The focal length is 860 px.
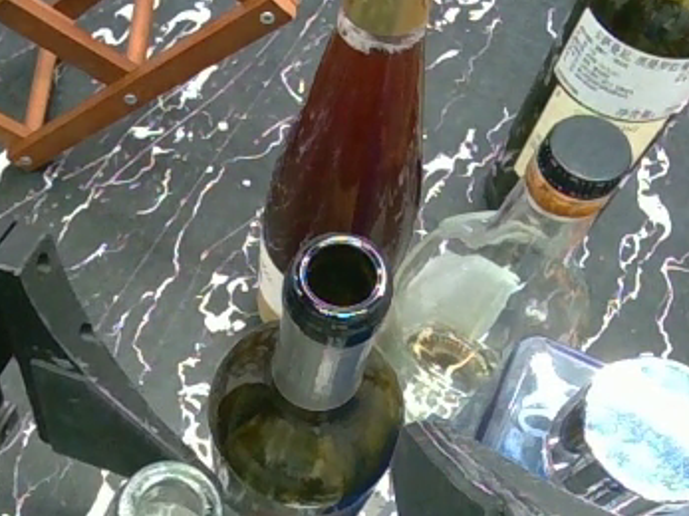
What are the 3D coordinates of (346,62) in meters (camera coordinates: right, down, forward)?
(-0.001, -0.071, 0.327)

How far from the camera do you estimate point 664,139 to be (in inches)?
25.04

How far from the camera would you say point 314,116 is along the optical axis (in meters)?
0.36

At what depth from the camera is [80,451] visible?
31.9 cm

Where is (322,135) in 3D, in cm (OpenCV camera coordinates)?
(-1.0, -4.9, 36.1)

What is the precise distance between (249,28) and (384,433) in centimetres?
24.0

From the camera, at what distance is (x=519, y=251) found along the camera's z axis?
14.06 inches

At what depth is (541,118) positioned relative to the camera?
504mm

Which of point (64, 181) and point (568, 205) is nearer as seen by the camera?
point (568, 205)

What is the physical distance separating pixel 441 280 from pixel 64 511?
24.7 cm

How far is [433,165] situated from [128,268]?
217 millimetres

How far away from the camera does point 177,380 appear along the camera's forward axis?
51.1 centimetres

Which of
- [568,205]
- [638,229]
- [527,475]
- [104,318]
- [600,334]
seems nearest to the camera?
[527,475]

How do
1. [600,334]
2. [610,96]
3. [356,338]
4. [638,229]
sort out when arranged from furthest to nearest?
[638,229]
[600,334]
[610,96]
[356,338]

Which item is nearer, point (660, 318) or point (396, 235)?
point (396, 235)

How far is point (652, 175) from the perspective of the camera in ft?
2.04

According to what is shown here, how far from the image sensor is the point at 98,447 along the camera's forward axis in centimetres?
31.1

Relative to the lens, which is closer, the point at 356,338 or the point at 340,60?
the point at 356,338

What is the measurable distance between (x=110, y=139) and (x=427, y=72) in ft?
0.76

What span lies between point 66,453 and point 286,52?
1.289 ft

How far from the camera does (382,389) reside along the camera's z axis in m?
0.31

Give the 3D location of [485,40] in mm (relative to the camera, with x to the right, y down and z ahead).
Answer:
(98, -156, 663)

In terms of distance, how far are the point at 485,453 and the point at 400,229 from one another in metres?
0.29
